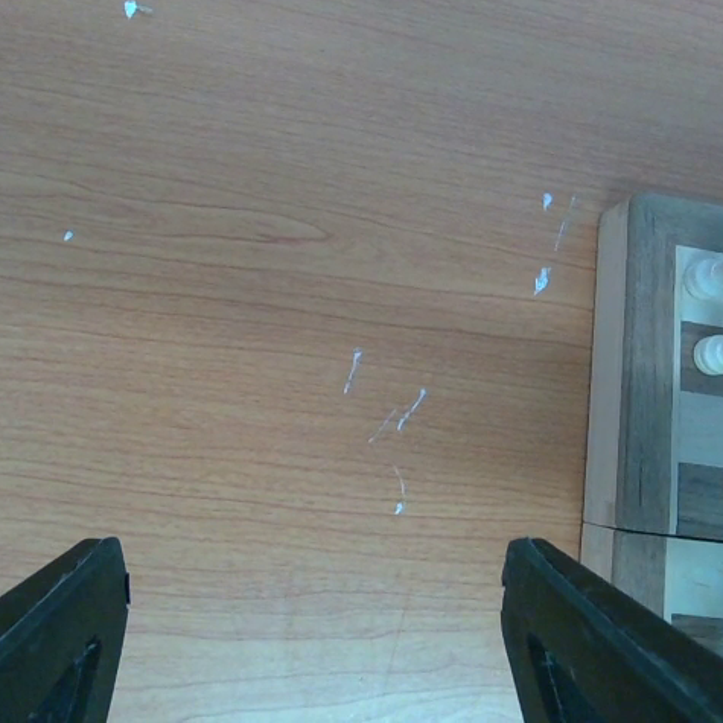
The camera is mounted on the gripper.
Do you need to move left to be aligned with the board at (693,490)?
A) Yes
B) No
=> B) No
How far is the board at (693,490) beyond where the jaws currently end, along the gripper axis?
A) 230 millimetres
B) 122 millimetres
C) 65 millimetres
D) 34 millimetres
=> B) 122 millimetres
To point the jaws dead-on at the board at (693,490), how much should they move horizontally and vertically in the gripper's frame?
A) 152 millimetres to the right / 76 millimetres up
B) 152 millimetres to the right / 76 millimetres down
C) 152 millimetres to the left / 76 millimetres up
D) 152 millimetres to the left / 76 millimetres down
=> B) 152 millimetres to the right / 76 millimetres down
